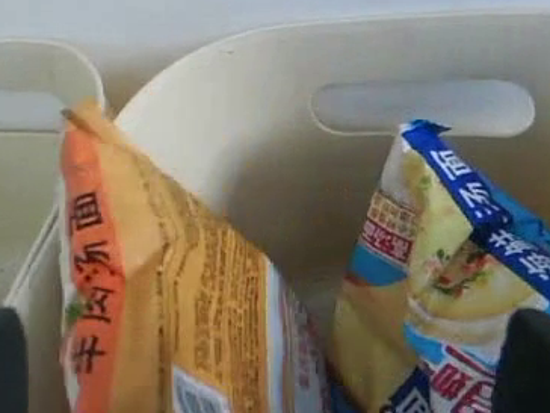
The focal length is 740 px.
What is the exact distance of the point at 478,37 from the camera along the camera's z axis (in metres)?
0.239

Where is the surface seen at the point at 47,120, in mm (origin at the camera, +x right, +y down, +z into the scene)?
(-105, -40, 341)

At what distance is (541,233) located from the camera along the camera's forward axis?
22.0 centimetres

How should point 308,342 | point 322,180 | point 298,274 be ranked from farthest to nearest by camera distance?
point 298,274 → point 322,180 → point 308,342

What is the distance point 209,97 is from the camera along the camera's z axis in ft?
0.888

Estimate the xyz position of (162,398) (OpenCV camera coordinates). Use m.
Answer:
(-0.027, 0.046, 0.184)

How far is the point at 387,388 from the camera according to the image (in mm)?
232

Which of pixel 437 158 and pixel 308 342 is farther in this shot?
pixel 308 342

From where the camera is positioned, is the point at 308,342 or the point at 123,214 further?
the point at 308,342

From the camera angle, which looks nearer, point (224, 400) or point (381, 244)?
point (224, 400)

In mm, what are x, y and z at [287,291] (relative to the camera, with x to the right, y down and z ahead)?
(5, 30, 271)

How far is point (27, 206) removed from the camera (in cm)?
38.8

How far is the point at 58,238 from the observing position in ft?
0.738

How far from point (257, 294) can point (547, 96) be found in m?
0.114

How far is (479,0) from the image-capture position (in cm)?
23.6

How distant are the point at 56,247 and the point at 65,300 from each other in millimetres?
26

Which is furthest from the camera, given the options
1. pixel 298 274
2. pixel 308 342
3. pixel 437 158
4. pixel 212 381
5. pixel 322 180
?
pixel 298 274

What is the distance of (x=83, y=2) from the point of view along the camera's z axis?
0.913 ft

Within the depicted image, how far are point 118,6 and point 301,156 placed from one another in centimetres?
9.2

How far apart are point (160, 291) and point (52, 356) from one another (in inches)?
1.68

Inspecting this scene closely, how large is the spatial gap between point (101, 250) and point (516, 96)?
14.8cm

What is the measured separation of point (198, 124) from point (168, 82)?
21 millimetres

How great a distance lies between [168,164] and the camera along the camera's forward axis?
10.46 inches
